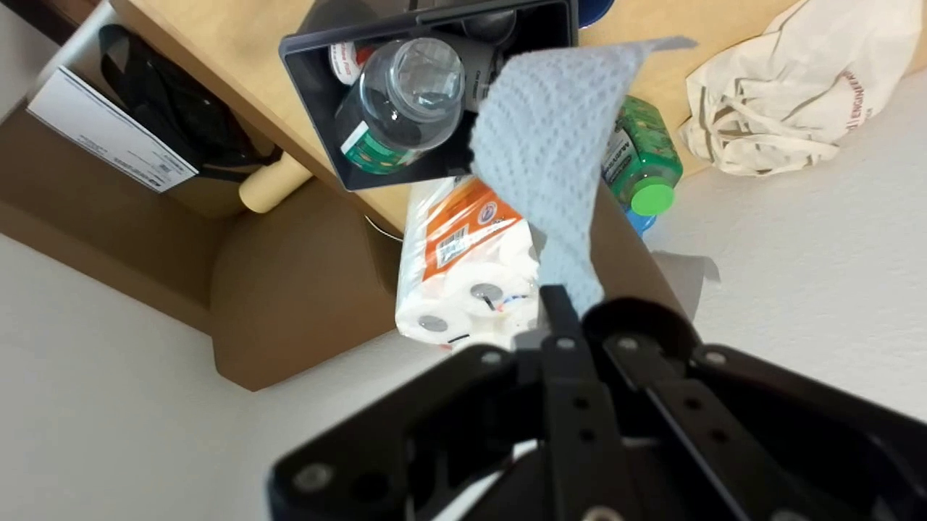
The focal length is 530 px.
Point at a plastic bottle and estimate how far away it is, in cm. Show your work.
Location: (397, 116)
Edge pixels: (359, 79), (450, 135)
Span in pixels = √((450 - 359)² + (135 - 79)²) = 107 px
Real span ≈ 8.1 cm
Depth = focal length × real span / span in pixels = 530 × 8.1 / 107 = 40.1 cm
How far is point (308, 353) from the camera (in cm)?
122.6
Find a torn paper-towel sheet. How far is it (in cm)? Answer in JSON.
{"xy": [548, 109], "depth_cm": 17.1}
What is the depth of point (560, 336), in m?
0.131
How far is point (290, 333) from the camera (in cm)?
118.5
